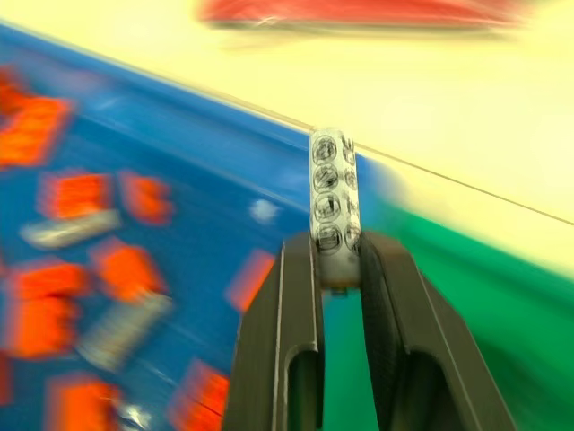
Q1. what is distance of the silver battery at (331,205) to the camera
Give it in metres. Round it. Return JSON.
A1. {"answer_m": 0.10}

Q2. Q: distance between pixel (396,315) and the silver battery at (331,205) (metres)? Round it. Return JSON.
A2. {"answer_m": 0.04}

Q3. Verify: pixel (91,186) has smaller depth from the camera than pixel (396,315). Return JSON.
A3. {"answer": false}

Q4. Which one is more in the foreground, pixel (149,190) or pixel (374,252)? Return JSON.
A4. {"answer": "pixel (374,252)"}

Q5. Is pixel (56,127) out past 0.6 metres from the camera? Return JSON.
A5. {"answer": false}

